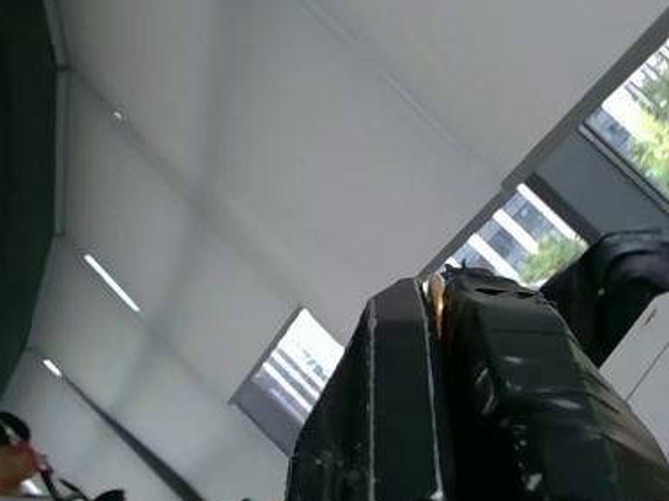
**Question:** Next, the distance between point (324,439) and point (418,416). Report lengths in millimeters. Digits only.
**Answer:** 9

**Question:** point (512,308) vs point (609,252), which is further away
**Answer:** point (609,252)

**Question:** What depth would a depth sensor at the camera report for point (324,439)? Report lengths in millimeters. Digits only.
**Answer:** 66

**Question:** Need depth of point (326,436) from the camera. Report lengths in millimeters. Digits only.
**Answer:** 67

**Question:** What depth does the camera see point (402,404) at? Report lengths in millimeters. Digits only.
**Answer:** 65

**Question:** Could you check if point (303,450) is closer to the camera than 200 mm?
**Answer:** Yes

